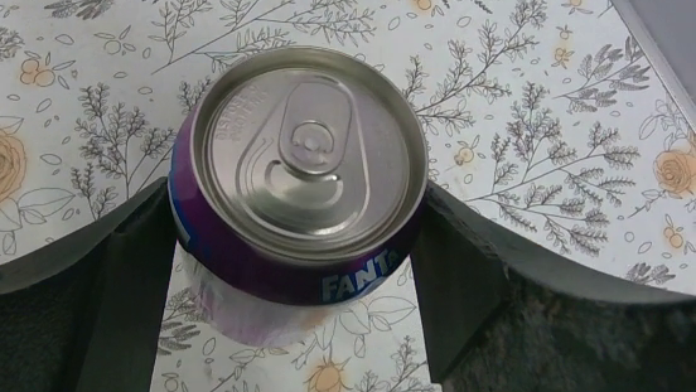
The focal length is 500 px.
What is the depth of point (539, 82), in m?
0.300
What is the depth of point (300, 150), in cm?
10.8
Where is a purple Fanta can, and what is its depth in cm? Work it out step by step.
Pixel: (299, 173)
Endpoints: (218, 79), (364, 294)
Apparent span = √((364 − 218)² + (294 − 79)²) = 260 px
Real span ≈ 5.9 cm
Distance = focal length × real span ÷ apparent span = 500 × 5.9 ÷ 260 = 11.3 cm
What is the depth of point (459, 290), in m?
0.105
